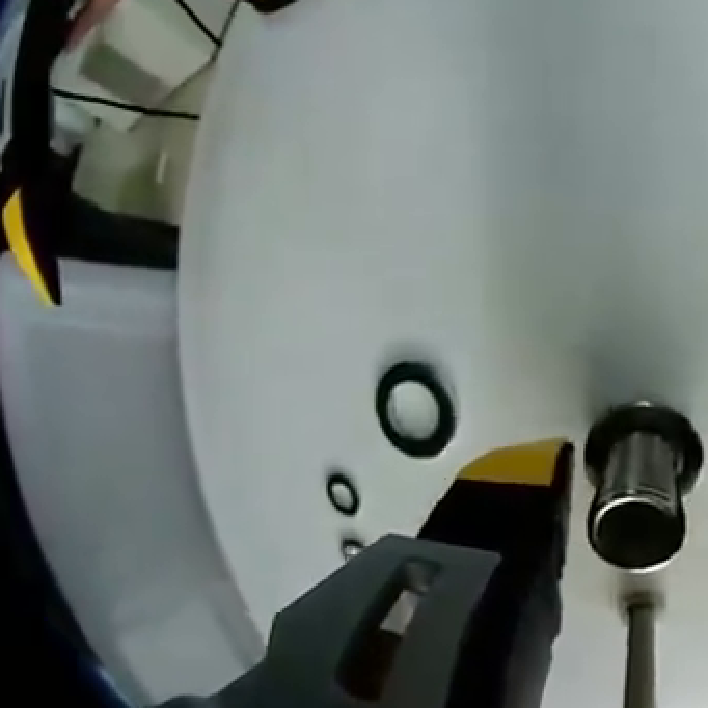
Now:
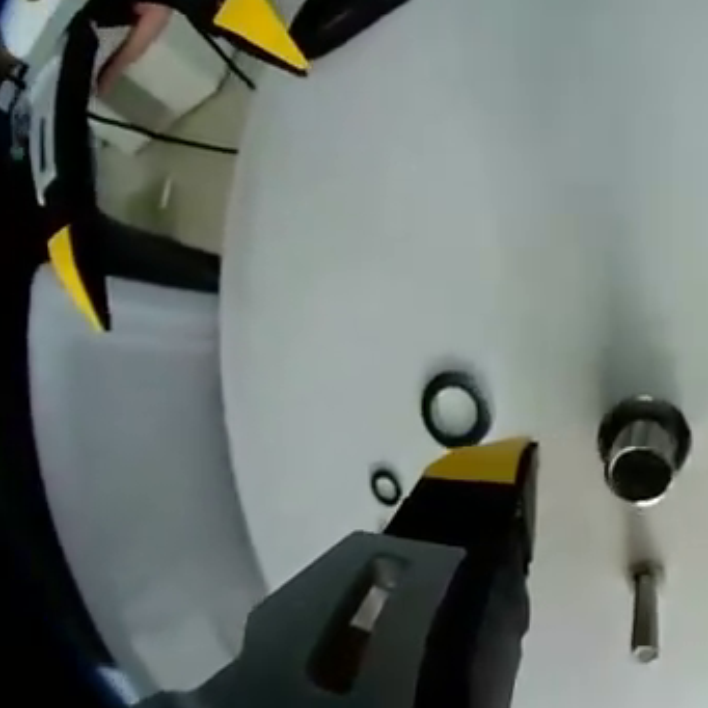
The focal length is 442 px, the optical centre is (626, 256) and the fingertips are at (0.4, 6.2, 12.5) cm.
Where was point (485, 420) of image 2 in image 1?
[450, 422]
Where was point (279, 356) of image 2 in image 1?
[236, 341]
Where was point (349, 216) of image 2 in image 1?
[306, 179]
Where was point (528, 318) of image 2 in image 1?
[500, 299]
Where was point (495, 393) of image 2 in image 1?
[460, 391]
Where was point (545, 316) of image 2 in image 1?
[520, 297]
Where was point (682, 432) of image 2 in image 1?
[690, 447]
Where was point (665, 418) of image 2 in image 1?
[668, 430]
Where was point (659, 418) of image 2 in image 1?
[661, 430]
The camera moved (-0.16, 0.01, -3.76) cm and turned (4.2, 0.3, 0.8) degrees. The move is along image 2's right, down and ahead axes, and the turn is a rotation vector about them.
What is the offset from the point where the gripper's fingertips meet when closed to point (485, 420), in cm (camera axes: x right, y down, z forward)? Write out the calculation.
In image 1: (450, 422)
Lens distortion: significant, but it mostly cancels in the depth
Corrected for the turn = (450, 422) rotated by (-4.2, -0.3, -0.8) degrees = (444, 463)
Shift in y = 463 - 420 = 43 px
Pixels from centre = 463 - 256 = 207 px
Depth = (focal length * move down - pixels from centre * move ahead) / shift = (442 * 0.01 - 207 * (-3.76)) / 43 = (4.42 - (-778.32)) / 43 = 782.74 / 43 = 18.2 cm
Right of the camera ~ -6.3 cm
Down from the camera ~ 7.4 cm
Offset = (right, down, depth) - fingertips = (-6.3, 7.4, 18.2) - (0.4, 6.2, 12.5) = (-6.7, 1.2, 5.7) cm
Between the fingers? no
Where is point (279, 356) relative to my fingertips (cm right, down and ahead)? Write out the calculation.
In image 1: (236, 341)
Lens distortion: too large to triangulate
Depth by eye ~ 18.4 cm
Right of the camera ~ -19.2 cm
Down from the camera ~ 5.5 cm
Offset = (right, down, depth) - fingertips = (-19.2, 5.5, 18.4) - (0.4, 6.2, 12.5) = (-19.6, -0.7, 5.9) cm
Between the fingers? no
